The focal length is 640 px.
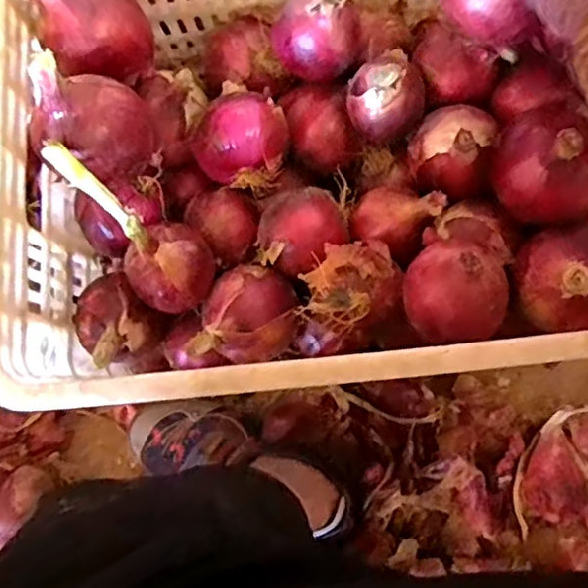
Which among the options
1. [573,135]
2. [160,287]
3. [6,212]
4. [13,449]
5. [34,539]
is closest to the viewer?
[34,539]

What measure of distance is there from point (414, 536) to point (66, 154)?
1.520 feet

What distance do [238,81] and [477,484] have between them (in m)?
0.427

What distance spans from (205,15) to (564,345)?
0.429m

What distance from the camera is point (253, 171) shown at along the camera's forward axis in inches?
20.85

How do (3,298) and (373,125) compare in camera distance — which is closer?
(3,298)

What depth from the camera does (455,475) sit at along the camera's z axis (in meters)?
0.591

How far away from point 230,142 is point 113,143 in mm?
92

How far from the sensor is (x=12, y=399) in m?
0.418

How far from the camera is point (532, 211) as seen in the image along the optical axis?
462mm

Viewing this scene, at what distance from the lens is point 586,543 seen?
0.631 m

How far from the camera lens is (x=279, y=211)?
1.700 feet

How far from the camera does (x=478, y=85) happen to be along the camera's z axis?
52.2cm

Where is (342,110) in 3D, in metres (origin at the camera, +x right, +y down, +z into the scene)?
(0.043, -0.163, 0.551)

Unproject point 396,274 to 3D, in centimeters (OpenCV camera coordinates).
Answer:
(7.7, -1.5, 47.5)

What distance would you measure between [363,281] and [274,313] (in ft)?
0.281

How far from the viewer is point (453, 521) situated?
622 millimetres

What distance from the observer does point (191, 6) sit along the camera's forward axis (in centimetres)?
56.9

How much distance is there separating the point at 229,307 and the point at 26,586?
257 millimetres

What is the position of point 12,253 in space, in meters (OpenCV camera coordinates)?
(-0.196, -0.029, 0.452)

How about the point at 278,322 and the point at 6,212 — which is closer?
the point at 6,212

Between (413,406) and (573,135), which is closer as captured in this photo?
(573,135)

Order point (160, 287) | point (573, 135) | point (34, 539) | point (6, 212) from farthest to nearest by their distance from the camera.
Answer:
point (160, 287) > point (6, 212) > point (573, 135) > point (34, 539)
